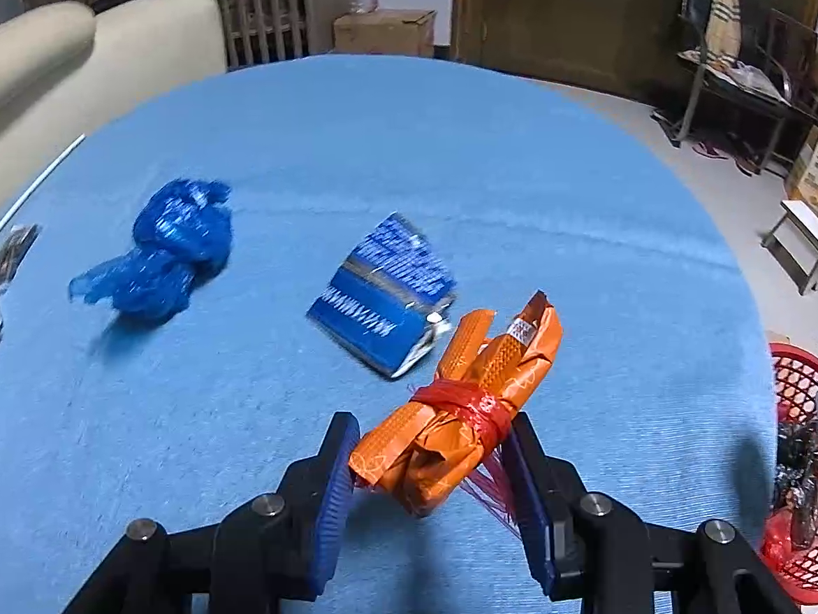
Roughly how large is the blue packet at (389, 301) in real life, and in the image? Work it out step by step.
Physical size ≈ 7.8 cm
Edge pixels: (347, 350), (433, 252)
Size in pixels = √((433 - 347)² + (350 - 252)²) = 130 px
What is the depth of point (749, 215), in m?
1.466
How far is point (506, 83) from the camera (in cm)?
53.2
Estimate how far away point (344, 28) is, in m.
1.797
